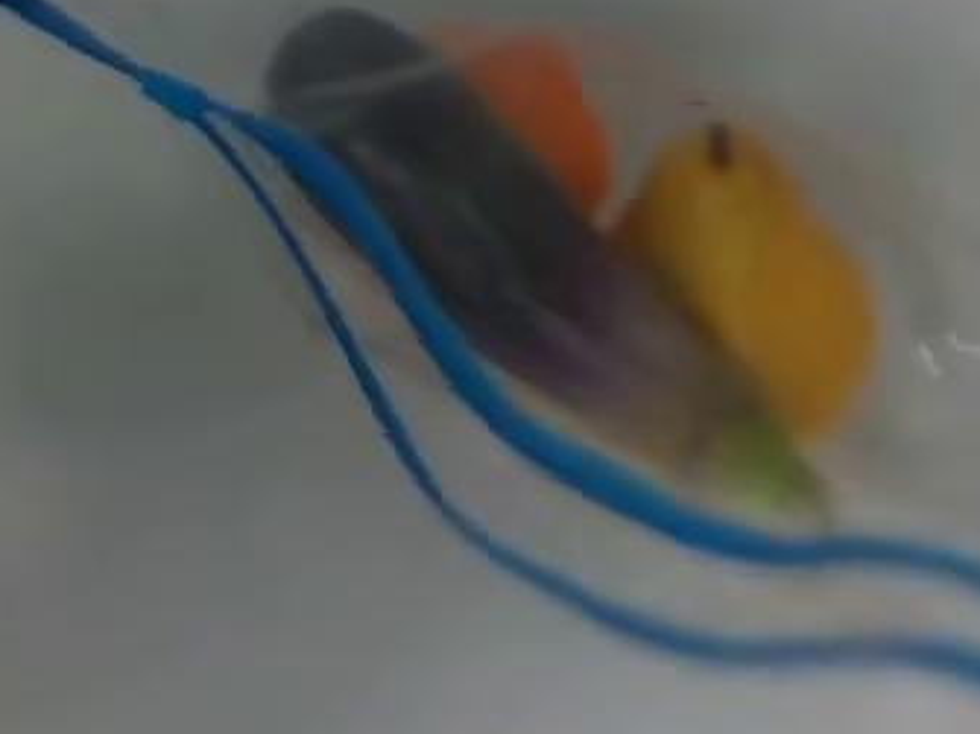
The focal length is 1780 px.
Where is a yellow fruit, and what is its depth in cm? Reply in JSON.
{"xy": [747, 279], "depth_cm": 44.0}
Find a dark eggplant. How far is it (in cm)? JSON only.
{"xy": [454, 203], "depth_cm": 44.9}
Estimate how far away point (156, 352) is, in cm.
49.3
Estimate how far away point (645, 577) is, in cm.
46.3
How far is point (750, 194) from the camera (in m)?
0.440
